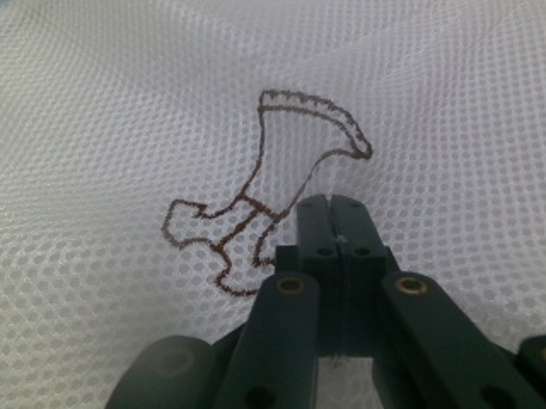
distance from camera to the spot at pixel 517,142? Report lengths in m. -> 0.113 m from the camera.
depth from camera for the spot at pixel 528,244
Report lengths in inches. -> 3.6 in, roughly.
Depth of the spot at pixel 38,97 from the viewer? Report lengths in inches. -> It's roughly 6.9 in from the lens.
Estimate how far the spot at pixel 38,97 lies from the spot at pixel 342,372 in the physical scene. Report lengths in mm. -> It comes to 177 mm.
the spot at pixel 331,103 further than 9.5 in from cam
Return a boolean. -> false
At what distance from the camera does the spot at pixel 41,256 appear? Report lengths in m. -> The camera is 0.100 m from the spot at pixel 41,256.
